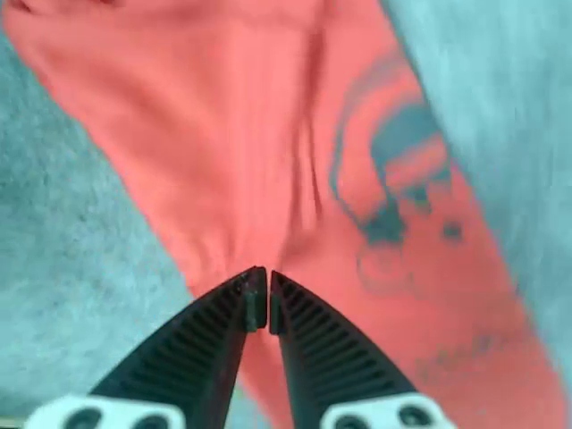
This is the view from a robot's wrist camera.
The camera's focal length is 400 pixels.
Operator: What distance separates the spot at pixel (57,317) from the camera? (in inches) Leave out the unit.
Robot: 8.3
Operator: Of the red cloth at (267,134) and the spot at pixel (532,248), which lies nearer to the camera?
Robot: red cloth at (267,134)
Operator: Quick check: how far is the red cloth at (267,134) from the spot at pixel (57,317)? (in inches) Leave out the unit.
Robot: 5.9
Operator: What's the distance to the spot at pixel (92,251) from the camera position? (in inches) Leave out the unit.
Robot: 7.7
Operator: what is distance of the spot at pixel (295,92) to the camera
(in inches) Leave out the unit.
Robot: 6.5
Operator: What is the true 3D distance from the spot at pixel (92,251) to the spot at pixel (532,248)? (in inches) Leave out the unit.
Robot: 8.3
